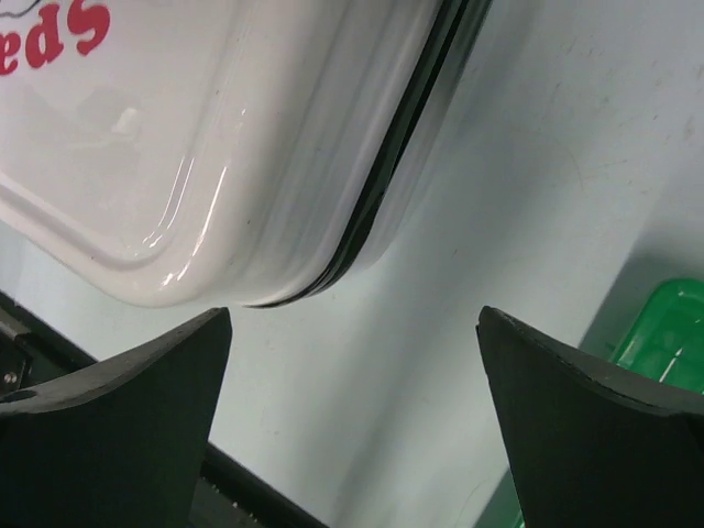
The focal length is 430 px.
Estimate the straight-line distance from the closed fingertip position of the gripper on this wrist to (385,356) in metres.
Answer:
0.26

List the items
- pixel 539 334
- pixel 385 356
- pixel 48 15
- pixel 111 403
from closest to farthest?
1. pixel 111 403
2. pixel 539 334
3. pixel 48 15
4. pixel 385 356

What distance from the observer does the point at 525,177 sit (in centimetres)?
34.5

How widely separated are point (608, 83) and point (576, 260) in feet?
0.44

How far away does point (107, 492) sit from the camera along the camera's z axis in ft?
0.26

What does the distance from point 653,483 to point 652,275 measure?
30.1cm

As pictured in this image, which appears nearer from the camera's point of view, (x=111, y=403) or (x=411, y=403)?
(x=111, y=403)

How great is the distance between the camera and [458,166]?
1.197 feet

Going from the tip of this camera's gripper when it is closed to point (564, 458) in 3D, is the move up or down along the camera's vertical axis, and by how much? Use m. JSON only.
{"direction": "down", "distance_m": 0.023}

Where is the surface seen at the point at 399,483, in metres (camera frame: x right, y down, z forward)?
(0.036, 0.197, 0.397)

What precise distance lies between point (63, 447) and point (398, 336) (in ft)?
1.10

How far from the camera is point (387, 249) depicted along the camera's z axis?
15.40 inches

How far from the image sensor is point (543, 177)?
33.9cm

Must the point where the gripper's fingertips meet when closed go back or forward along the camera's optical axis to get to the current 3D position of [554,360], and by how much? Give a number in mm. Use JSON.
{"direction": "back", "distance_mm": 54}

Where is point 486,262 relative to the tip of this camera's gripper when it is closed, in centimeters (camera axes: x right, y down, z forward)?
(10.5, -2.3, 20.9)

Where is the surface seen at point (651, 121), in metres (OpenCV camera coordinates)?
(0.210, -0.107, 0.311)

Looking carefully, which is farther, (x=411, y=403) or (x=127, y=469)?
(x=411, y=403)

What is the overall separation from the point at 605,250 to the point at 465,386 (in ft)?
0.51

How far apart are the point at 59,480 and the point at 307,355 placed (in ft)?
1.20

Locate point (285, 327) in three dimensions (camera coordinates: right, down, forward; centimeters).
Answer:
(-7.6, 5.8, 43.8)

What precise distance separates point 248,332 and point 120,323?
18.9cm

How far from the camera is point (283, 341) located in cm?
43.9

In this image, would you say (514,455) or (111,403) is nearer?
(111,403)

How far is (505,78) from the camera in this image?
34.7 cm

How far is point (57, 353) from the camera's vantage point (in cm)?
56.8

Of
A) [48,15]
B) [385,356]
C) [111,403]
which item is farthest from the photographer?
[385,356]

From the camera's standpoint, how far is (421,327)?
0.38m
